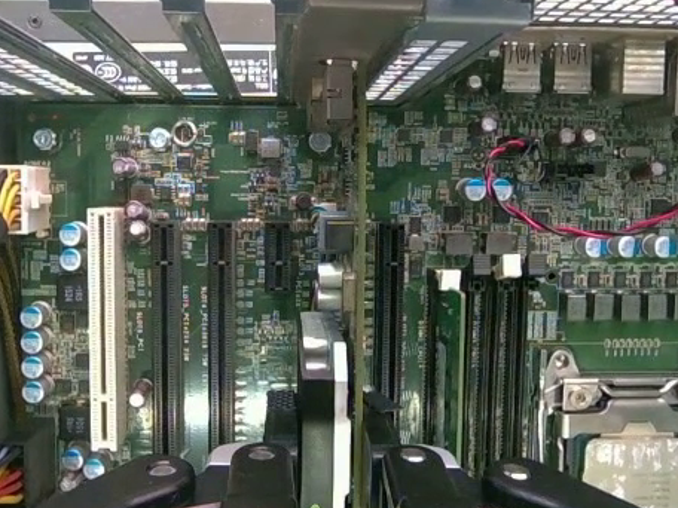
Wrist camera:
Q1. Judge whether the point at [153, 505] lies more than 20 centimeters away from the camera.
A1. no

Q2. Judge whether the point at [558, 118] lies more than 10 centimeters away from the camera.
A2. yes

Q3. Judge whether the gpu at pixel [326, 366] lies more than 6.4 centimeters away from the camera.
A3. yes

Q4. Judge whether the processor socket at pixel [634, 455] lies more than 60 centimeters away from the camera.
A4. no

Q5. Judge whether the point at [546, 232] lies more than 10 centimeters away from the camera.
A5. yes

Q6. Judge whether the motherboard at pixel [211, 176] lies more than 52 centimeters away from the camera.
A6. no

